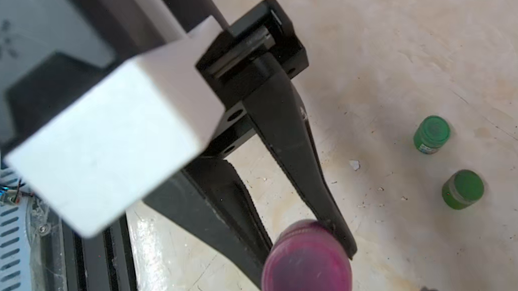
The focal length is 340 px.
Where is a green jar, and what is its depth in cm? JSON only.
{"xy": [463, 189], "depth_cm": 35.6}
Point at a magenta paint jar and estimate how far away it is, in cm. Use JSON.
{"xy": [306, 276], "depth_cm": 12.1}
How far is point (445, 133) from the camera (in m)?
0.386
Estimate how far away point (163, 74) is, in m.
0.063
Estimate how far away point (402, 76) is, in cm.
46.5
